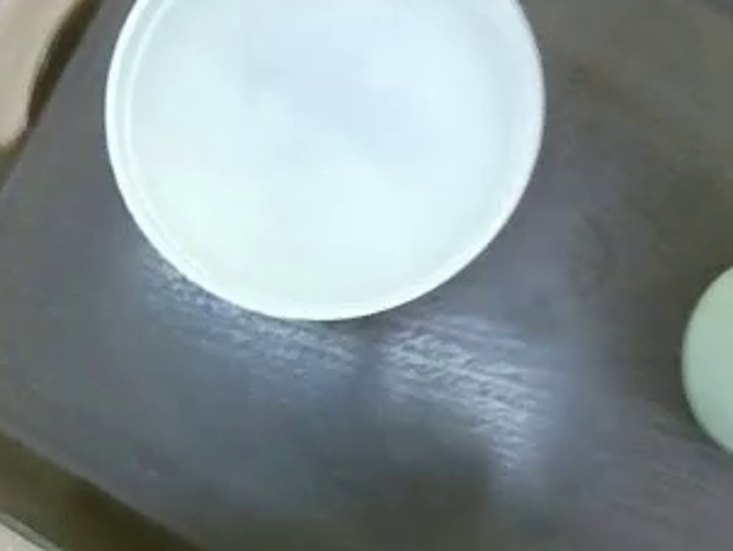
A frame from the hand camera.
From where this photo was taken, how far away is pixel (309, 127) (inches)?
10.6 in
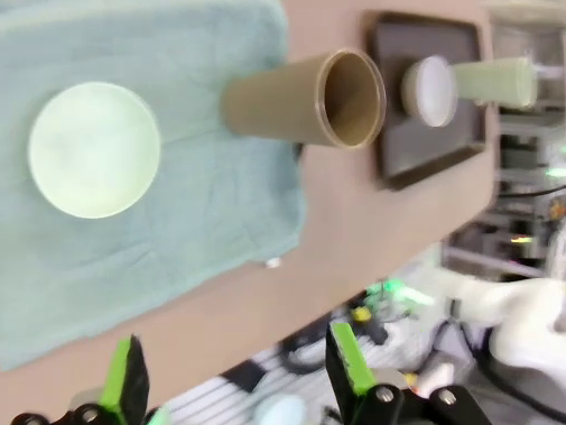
From where this photo was taken, how far away is pixel (321, 48) (inches)?
20.6 in
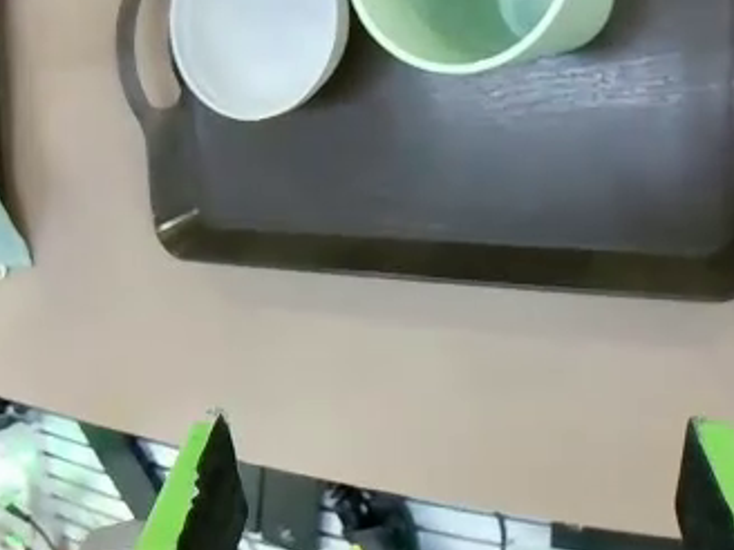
From where this photo was taken, how far away is pixel (685, 238) (inches)?
16.3 in
